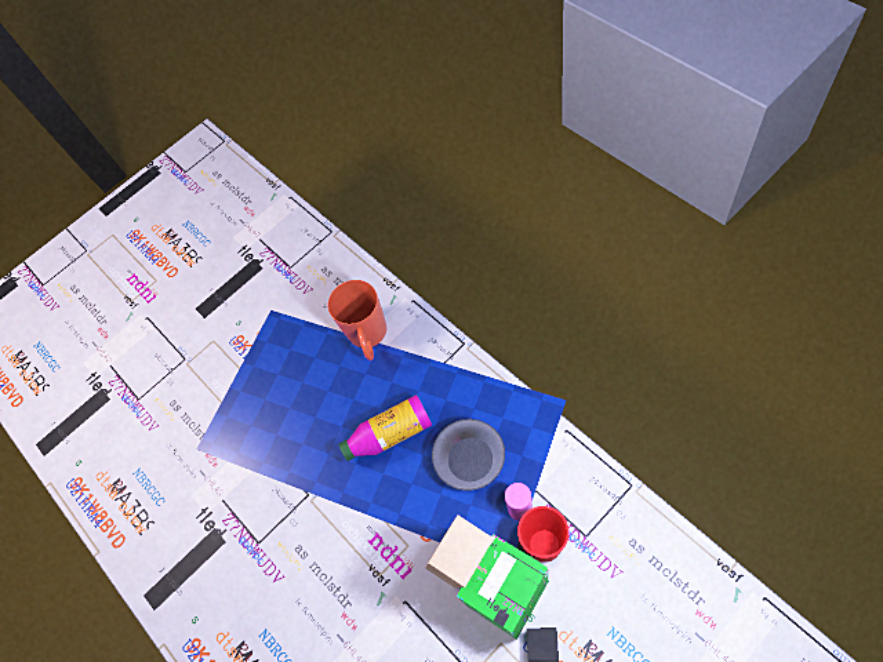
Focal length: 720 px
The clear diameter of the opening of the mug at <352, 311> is 7.6 cm.
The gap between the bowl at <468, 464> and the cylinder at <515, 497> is 3.0 cm.
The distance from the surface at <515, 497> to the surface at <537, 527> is 6.8 cm.
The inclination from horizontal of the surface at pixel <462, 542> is 12°.
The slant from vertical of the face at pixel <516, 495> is 90°.
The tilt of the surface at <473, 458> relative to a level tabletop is 0°.
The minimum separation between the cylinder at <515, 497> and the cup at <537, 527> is 1.2 cm.
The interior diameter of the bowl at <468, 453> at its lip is 10.2 cm.
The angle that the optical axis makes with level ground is 62°.
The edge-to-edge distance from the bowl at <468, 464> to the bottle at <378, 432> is 2.3 cm.
